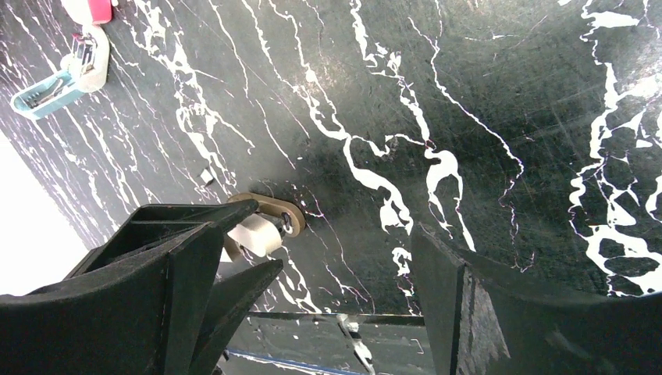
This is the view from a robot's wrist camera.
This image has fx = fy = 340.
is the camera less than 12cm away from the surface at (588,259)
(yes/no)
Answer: No
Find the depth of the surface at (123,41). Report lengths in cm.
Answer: 28.7cm
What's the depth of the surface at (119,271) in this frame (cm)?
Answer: 8.9cm
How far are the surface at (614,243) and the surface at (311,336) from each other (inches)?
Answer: 10.4in
